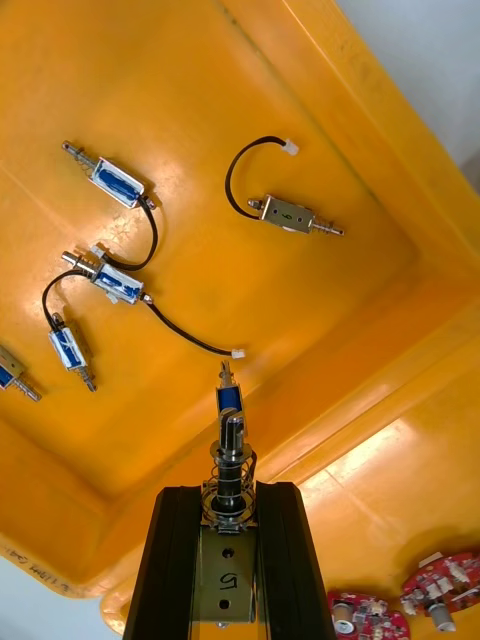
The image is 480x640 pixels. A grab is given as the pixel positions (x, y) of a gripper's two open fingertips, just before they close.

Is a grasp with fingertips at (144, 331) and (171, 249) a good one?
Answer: No

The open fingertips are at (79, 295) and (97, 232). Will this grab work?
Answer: Yes

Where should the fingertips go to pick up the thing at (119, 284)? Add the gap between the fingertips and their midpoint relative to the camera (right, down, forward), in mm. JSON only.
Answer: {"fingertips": [[103, 300], [121, 246]], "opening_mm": 39, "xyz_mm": [-76, -23, 251]}

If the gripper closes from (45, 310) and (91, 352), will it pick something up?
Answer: No

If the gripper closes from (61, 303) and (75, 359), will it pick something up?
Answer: No

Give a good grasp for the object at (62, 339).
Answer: [[46, 344], [96, 330]]

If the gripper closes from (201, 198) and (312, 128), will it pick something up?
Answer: No

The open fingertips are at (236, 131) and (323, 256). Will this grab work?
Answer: Yes

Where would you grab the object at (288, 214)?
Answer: [[233, 235], [312, 180]]

